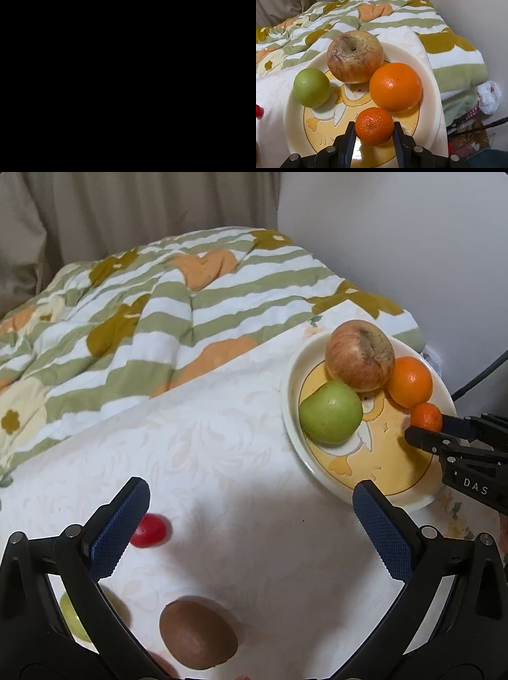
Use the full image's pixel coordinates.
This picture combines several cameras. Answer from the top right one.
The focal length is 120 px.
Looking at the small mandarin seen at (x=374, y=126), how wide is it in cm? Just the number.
3.4
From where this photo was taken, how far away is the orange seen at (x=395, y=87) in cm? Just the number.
12.0
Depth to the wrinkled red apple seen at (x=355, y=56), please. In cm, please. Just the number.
12.9
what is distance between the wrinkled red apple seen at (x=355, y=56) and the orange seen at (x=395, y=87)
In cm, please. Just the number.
5.4
